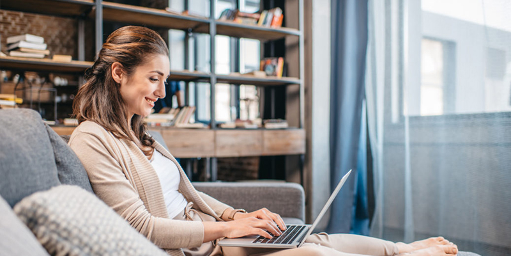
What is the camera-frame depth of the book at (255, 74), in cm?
312.3
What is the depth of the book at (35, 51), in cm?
242.2
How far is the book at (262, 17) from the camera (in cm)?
324.4
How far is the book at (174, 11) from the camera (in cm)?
278.5
